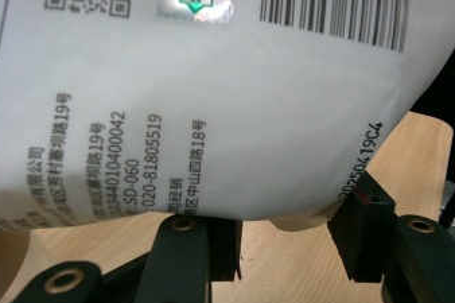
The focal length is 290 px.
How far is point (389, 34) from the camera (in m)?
0.06
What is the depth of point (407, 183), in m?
0.24
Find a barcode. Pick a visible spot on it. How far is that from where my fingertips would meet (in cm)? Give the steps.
Where the fingertips would meet: pixel (280, 181), depth ~ 11.4 cm
Barcode: pixel (368, 22), depth ~ 5.7 cm
Forward = object depth - fingertip depth = 5.7 - 11.4 = -5.7 cm
Right of the fingertips ~ 1.2 cm
Down from the fingertips ~ -3.5 cm
Distance = sqrt(forward**2 + right**2 + down**2) = sqrt((-5.7)**2 + 1.2**2 + (-3.5)**2) = 6.8 cm
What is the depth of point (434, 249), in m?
0.06
